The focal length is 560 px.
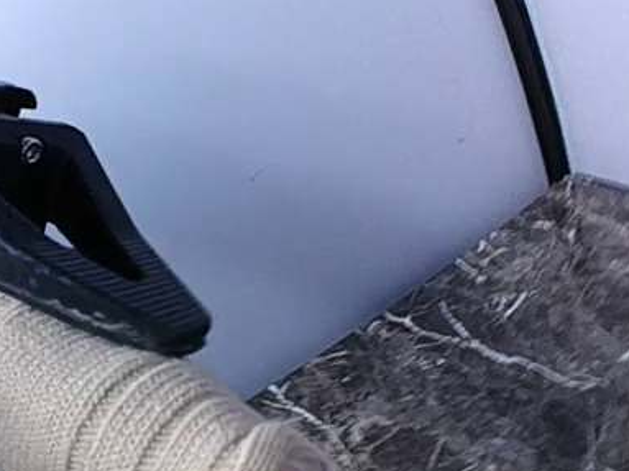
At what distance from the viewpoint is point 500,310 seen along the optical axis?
592 mm

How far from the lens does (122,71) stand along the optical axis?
533mm

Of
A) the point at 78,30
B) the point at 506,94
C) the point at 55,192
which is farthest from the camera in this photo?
the point at 506,94

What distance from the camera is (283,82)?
0.611 m

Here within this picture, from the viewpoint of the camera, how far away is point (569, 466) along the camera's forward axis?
0.396 metres

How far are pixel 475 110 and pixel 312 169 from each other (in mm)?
254

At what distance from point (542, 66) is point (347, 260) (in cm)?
39.4

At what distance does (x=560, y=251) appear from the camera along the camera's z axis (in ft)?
2.074

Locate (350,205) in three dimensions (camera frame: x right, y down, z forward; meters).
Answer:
(0.044, -0.036, 0.681)

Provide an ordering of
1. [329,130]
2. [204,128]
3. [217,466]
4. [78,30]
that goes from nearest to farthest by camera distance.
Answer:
[217,466] → [78,30] → [204,128] → [329,130]

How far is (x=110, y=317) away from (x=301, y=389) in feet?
1.799

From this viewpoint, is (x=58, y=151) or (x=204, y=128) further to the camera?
(x=204, y=128)

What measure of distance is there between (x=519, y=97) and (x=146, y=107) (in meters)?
0.518

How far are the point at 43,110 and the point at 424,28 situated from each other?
0.462 meters

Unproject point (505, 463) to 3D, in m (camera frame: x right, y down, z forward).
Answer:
(0.163, 0.186, 0.427)

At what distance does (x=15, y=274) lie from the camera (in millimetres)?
85

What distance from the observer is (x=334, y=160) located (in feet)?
2.158

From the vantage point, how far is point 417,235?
2.404ft

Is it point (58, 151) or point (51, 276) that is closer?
point (51, 276)

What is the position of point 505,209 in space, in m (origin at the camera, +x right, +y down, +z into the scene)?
(0.279, -0.039, 0.792)

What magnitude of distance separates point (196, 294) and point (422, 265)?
0.306 m

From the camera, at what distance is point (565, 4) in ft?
2.080

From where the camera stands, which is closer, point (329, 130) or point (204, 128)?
point (204, 128)
